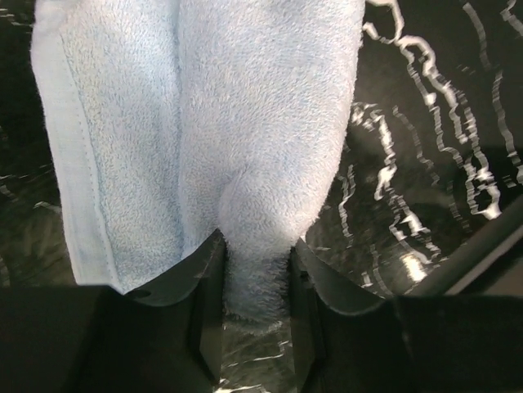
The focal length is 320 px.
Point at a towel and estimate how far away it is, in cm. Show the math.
Location: (197, 114)
Opposite edges: (55, 165), (337, 165)
Size in the image = 337 - 55 = 282 px
True size ≈ 11.9 cm
Depth = focal length × true size / size in the image = 320 × 11.9 / 282 = 13.5 cm
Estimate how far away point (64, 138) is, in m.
0.14
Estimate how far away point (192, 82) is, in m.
0.13
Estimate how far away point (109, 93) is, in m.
0.14
